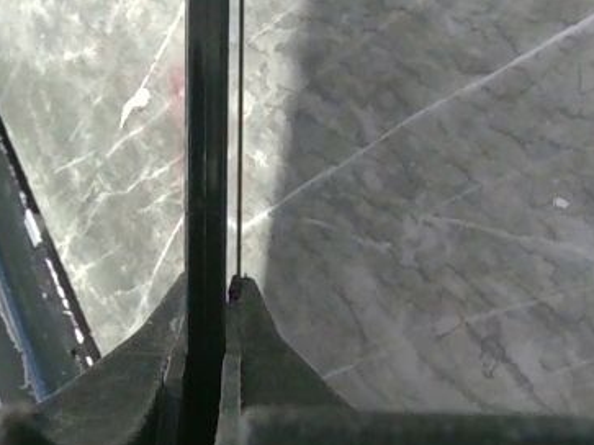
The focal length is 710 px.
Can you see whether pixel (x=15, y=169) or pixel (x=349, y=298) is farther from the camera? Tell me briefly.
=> Pixel (x=15, y=169), it's more distant.
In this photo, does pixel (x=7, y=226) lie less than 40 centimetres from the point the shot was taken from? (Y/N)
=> N
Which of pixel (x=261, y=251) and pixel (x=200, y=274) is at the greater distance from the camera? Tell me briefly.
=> It would be pixel (x=261, y=251).
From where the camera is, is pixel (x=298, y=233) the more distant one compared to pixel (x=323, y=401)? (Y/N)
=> Y
